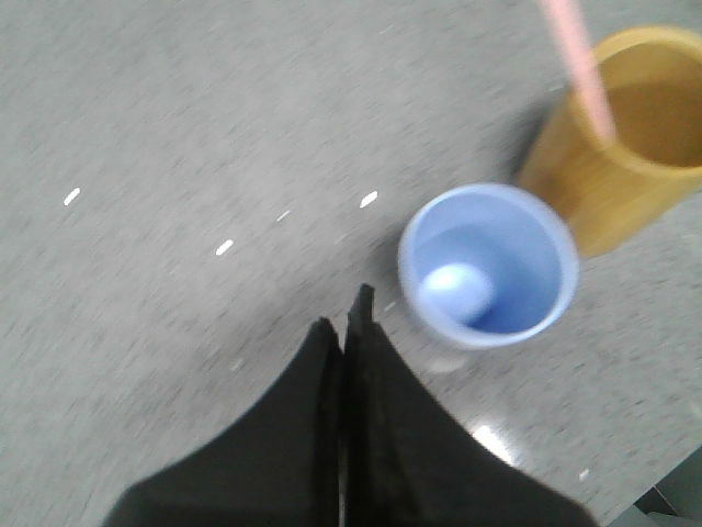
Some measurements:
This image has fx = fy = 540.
Looking through the camera, point (174, 69) is about 42 cm away.
Comparing point (548, 169) and point (26, 275), the more distant object is point (26, 275).
The 3D distance between point (26, 275) and point (646, 440) comes to 42 cm.
